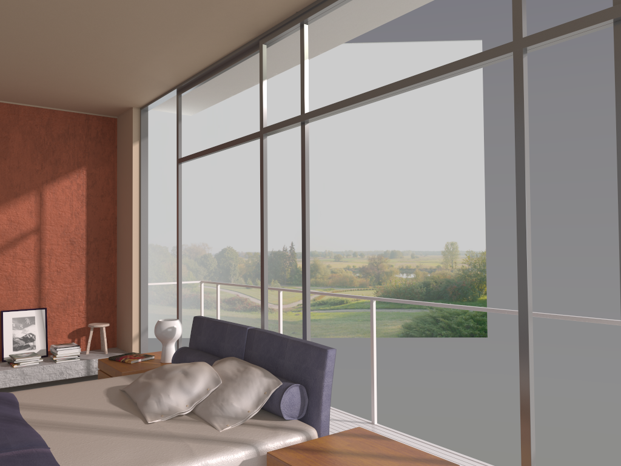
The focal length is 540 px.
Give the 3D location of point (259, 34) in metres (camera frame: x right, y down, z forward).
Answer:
(-0.40, -1.56, 4.23)

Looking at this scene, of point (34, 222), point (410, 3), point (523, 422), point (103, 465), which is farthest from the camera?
point (34, 222)

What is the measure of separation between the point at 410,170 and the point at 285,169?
534 centimetres

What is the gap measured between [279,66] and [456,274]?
63.3 feet

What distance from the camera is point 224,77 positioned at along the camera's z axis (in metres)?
5.27

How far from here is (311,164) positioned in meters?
23.2

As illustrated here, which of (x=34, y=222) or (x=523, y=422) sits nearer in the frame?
(x=523, y=422)

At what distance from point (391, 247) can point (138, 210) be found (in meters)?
17.6

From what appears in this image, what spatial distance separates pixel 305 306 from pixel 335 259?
63.4ft

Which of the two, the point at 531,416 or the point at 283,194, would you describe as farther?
the point at 283,194

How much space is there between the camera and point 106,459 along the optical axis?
234 centimetres

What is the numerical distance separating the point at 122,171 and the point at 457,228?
18.4 metres

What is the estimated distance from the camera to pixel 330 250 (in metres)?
23.1

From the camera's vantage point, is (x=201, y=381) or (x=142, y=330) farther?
(x=142, y=330)

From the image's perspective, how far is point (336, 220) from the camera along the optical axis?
23.1m

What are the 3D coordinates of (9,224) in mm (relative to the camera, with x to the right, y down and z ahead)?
(-3375, -99, 6029)

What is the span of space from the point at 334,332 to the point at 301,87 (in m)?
19.9

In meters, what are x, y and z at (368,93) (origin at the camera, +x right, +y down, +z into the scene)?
(0.35, -0.84, 3.25)

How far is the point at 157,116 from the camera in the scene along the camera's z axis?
23593 millimetres

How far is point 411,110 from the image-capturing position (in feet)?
75.9

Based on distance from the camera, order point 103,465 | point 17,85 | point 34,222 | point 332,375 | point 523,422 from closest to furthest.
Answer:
1. point 103,465
2. point 523,422
3. point 332,375
4. point 17,85
5. point 34,222

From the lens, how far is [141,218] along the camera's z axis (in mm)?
6322

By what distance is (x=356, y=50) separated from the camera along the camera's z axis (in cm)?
2330
